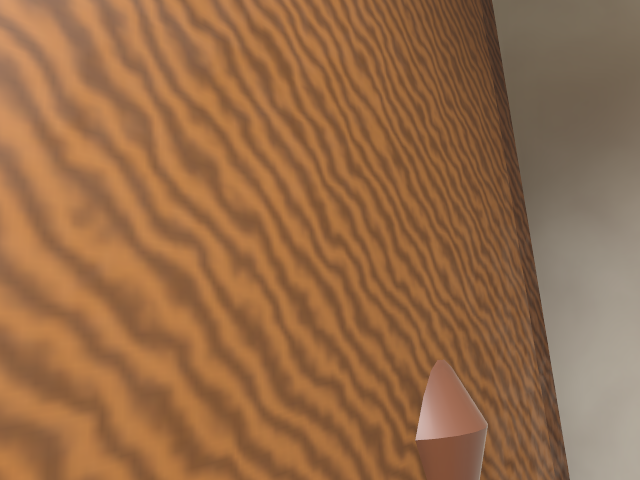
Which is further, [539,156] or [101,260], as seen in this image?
[539,156]

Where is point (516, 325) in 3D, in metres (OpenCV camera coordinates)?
(0.326, 0.142, 0.827)

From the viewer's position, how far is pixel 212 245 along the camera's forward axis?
0.368 m

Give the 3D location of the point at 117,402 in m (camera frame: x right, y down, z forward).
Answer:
(-0.118, 0.095, 0.292)

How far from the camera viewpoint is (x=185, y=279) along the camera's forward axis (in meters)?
0.344

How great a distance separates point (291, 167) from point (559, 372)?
4.050 ft

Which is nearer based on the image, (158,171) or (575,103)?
(158,171)

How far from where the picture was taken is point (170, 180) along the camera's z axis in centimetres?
35.0

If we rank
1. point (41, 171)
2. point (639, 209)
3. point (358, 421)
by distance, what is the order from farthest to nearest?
point (639, 209)
point (358, 421)
point (41, 171)

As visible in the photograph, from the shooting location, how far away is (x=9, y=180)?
27.0 centimetres

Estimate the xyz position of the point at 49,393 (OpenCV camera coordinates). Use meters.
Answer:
(-0.143, 0.081, 0.265)

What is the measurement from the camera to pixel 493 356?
2.392 feet

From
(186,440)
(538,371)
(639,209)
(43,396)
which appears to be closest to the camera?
(43,396)

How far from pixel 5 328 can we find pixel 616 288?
1.427 meters

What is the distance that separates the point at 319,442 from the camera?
415 millimetres

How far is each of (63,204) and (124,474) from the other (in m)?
0.160

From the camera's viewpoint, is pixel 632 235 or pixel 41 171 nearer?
pixel 41 171

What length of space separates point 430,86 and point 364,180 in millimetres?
278

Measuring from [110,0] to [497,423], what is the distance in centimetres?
67.3

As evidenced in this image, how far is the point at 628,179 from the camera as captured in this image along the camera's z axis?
133.6 centimetres

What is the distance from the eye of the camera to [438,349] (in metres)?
0.604

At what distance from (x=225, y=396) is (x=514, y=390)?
566 mm

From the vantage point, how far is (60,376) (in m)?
0.270
